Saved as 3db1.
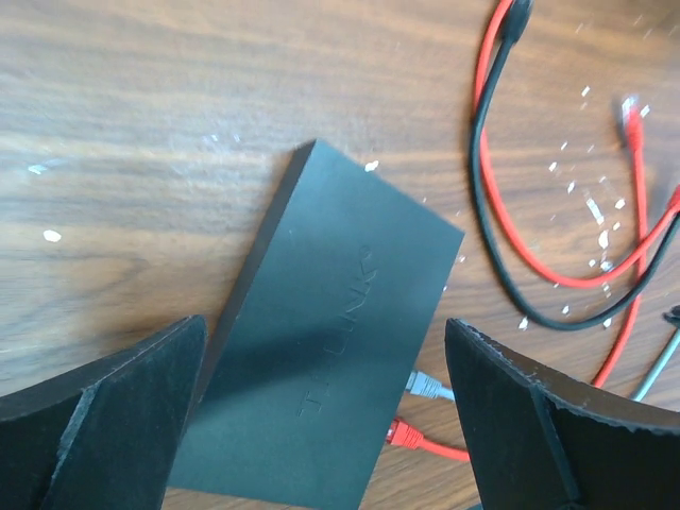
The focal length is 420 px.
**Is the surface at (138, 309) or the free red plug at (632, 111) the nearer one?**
The surface at (138, 309)

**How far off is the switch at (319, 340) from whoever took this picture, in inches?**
~7.5 inches

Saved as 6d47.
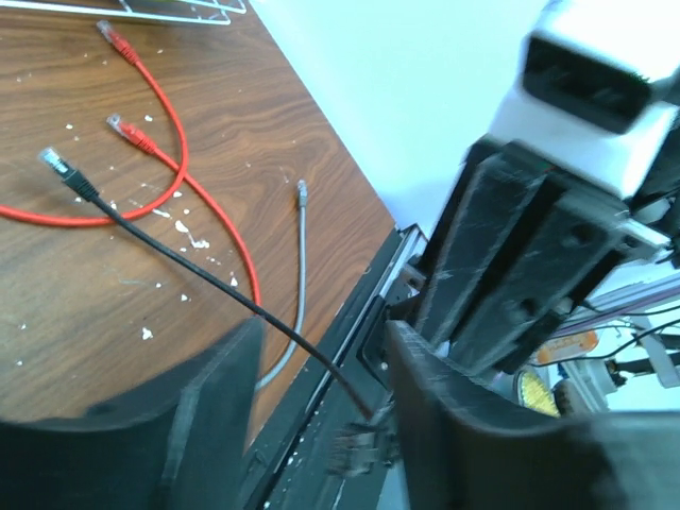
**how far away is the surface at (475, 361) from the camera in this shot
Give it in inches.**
~6.3 inches

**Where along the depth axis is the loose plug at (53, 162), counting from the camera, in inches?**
~11.7 inches

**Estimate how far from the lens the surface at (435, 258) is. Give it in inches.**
~8.0 inches

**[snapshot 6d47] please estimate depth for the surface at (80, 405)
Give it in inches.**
~10.1 inches

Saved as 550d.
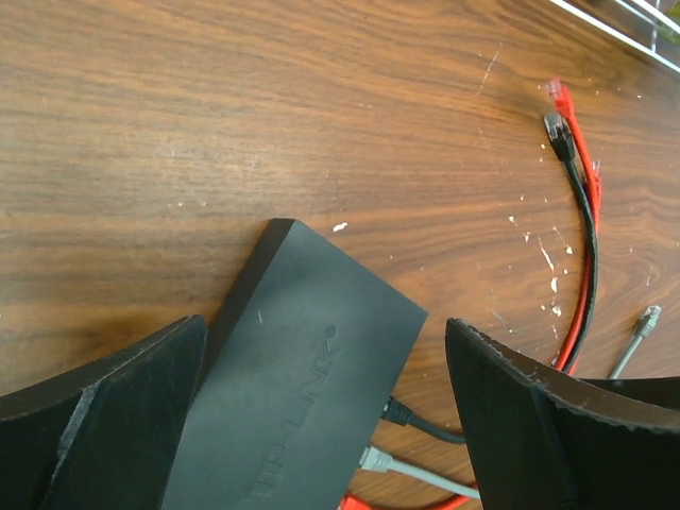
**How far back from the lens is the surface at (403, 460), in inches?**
~10.6 inches

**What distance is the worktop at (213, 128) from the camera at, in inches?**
~7.2 inches

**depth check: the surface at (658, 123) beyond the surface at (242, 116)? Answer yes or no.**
Yes

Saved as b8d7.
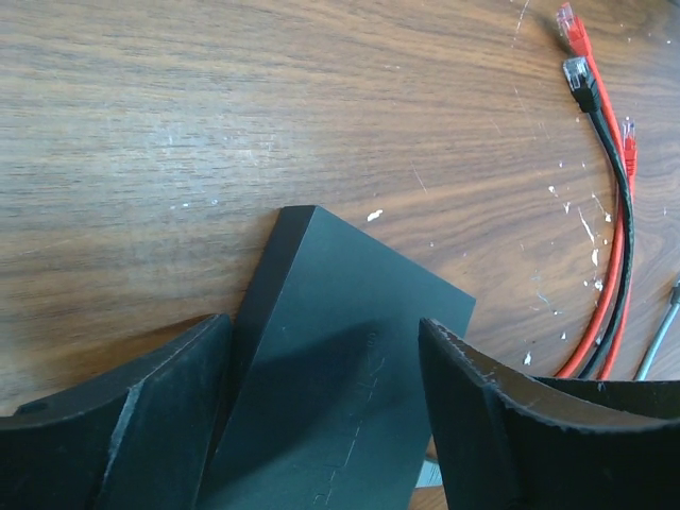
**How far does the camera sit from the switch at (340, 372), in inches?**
~6.0 inches

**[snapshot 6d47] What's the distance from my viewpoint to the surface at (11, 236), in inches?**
~10.4 inches

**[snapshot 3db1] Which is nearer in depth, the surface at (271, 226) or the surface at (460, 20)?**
The surface at (271, 226)

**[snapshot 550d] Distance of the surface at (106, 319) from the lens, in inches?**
~6.5 inches

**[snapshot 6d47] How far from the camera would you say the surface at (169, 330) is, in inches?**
~12.7 inches

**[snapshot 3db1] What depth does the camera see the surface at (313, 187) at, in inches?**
~7.2 inches

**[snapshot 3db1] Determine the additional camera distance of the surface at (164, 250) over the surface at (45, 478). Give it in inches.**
~4.4 inches

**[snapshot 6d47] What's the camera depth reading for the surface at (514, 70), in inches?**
~25.3 inches

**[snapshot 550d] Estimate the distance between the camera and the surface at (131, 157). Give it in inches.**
~6.5 inches

